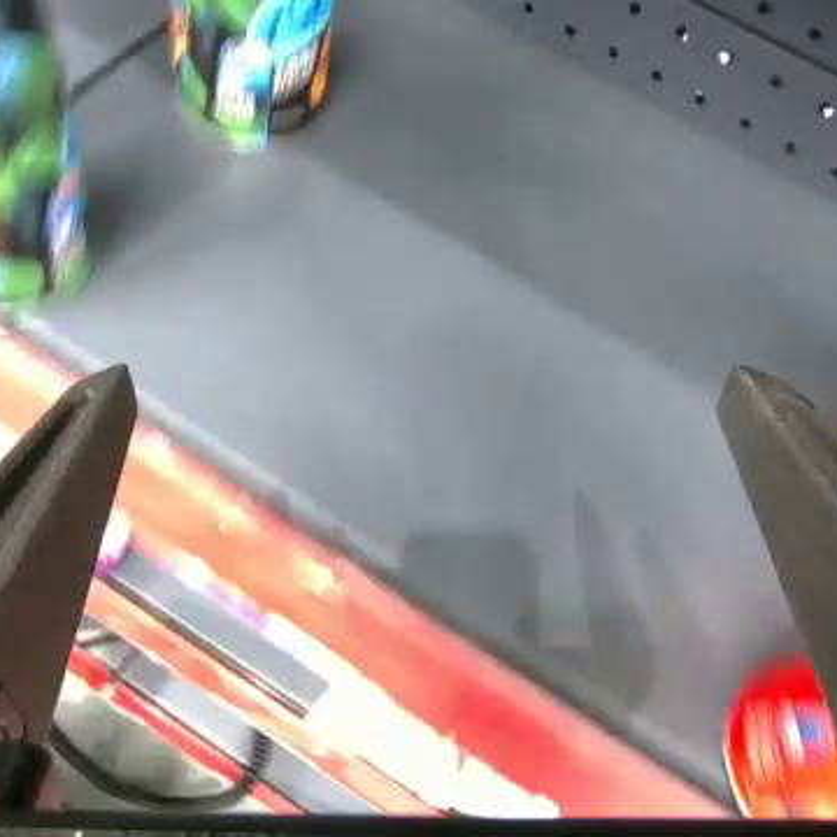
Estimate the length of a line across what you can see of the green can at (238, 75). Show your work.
Real span ≈ 6.5 cm
Edge pixels: (175, 75), (328, 75)
Apparent span = 328 − 175 = 153 px
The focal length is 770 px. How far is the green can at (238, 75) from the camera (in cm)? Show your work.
Depth = focal length × real span / apparent span = 770 × 6.5 / 153 = 32.7 cm
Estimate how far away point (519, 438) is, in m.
0.288
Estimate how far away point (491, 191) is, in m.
0.349
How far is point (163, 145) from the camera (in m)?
0.334
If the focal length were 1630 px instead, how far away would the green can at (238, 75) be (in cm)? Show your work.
Depth = focal length × real span / apparent span = 1630 × 6.5 / 153 = 69.2 cm
